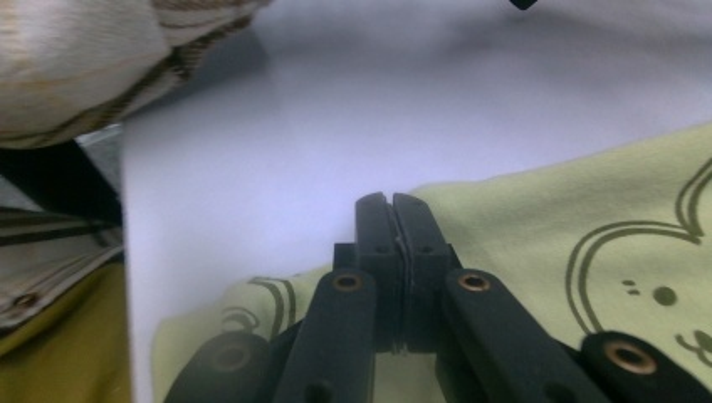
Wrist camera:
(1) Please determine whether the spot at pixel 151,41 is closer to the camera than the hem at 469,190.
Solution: No
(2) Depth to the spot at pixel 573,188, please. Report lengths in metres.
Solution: 0.097 m
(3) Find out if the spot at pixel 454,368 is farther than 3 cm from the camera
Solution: Yes
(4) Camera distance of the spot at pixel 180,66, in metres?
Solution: 0.153 m
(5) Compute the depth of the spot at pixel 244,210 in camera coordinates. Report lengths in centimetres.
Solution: 13.2 cm
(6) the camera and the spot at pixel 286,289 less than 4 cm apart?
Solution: No
